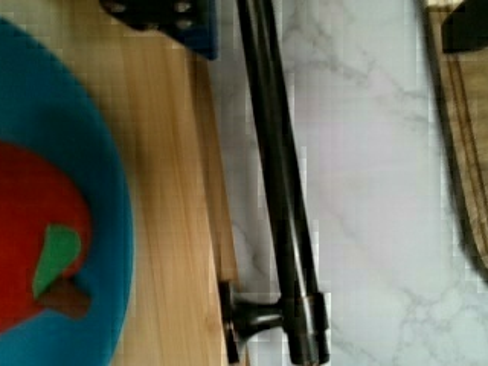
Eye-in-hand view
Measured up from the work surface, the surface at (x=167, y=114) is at 13 centimetres.
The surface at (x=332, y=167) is 0 centimetres above the work surface.
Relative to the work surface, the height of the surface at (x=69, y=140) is 15 centimetres.
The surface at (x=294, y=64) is 0 centimetres above the work surface.
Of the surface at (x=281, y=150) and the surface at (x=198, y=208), the surface at (x=281, y=150) is lower.
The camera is 35 centimetres above the work surface.
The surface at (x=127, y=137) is 13 centimetres above the work surface.
